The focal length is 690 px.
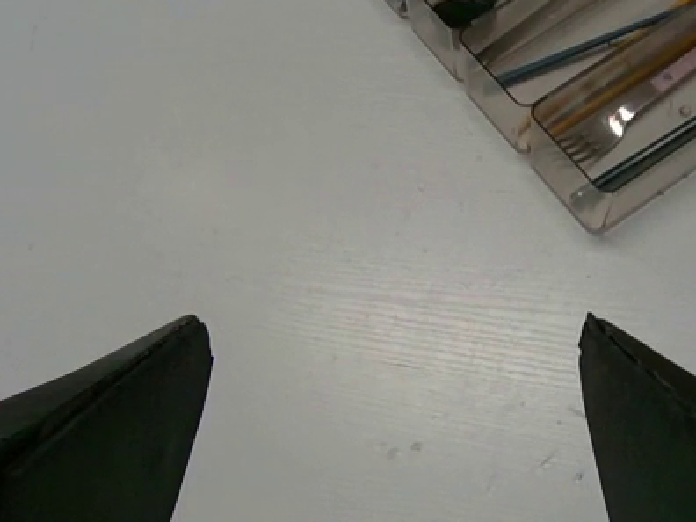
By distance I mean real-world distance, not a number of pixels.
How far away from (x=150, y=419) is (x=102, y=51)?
554 millimetres

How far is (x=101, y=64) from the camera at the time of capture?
1.971 feet

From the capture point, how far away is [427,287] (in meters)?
0.46

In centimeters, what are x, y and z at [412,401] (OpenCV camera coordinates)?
(4.2, 8.9, 43.7)

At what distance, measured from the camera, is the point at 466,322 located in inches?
17.61

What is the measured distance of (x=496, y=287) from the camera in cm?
45.2

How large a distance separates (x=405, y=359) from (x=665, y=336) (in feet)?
0.54

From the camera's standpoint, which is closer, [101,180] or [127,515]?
[127,515]

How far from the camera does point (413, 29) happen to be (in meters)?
0.54

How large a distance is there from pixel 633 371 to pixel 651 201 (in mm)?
382

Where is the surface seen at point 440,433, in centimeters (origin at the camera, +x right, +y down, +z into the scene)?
(5.8, 10.7, 42.6)

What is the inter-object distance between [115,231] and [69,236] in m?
0.04

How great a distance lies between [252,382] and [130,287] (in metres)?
0.12

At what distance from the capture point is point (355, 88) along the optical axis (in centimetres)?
53.5

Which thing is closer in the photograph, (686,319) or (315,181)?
(686,319)

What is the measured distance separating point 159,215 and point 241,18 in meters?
0.18

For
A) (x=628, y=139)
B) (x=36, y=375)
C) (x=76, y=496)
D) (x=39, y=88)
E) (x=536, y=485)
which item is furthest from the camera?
(x=39, y=88)

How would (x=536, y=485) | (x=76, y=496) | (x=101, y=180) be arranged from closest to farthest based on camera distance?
(x=76, y=496) < (x=536, y=485) < (x=101, y=180)

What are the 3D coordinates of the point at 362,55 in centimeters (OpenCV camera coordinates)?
(1.3, -16.3, 54.6)

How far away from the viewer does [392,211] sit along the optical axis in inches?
19.27

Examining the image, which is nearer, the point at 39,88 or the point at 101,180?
the point at 101,180

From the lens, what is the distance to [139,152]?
0.56m

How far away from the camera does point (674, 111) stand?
1.522 feet
